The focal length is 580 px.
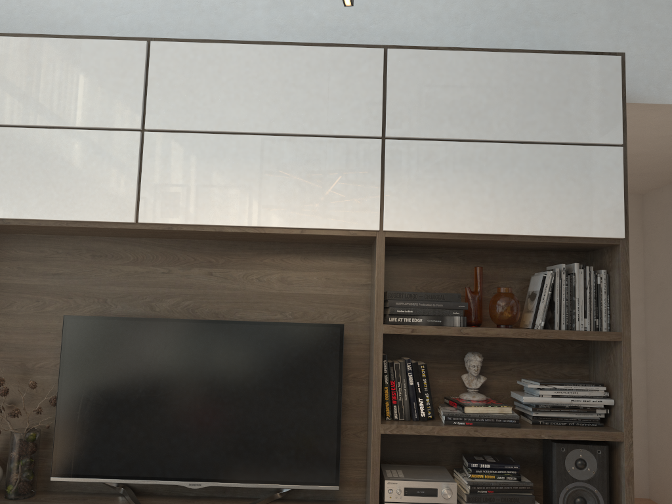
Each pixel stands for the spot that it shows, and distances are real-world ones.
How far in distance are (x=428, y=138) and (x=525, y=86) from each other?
462 mm

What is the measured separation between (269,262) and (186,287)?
0.40 m

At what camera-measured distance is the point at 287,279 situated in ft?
8.80

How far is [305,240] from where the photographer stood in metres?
2.59

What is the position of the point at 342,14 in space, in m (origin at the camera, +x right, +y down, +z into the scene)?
(0.03, -1.15, 2.83)

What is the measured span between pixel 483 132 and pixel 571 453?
4.43 feet

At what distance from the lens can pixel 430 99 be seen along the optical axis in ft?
7.97

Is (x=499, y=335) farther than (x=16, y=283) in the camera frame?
No

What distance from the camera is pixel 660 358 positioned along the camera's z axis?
4.43m

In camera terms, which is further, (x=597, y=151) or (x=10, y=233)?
(x=10, y=233)

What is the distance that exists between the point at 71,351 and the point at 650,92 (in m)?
2.92

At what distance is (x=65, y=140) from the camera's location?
7.90 ft

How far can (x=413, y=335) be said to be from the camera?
266cm

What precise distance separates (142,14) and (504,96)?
69.4 inches

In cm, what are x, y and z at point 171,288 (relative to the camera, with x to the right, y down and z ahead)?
(-76, 17, 268)

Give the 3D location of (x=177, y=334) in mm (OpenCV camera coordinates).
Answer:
(-687, 357, 2521)

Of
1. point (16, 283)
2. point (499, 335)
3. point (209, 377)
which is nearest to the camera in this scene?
point (499, 335)

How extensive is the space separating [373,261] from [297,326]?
17.1 inches

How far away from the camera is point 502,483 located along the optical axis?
7.72ft

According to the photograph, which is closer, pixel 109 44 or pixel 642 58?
pixel 109 44

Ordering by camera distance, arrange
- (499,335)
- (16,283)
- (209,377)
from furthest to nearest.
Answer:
(16,283) > (209,377) > (499,335)

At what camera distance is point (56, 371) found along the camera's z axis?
2637mm

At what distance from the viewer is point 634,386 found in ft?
15.1
